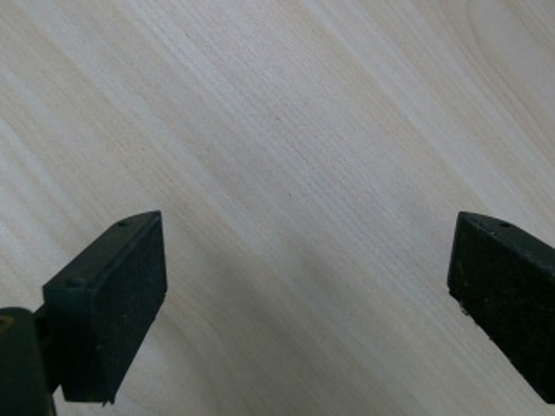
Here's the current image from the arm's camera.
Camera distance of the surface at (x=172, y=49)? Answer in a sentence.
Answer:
The photo places the surface at (x=172, y=49) at a depth of 129 millimeters.
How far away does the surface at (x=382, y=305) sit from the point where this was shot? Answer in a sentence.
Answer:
Relative to the camera, the surface at (x=382, y=305) sits at a depth of 136 millimeters.
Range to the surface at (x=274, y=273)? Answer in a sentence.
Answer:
The camera is separated from the surface at (x=274, y=273) by 129 millimeters.
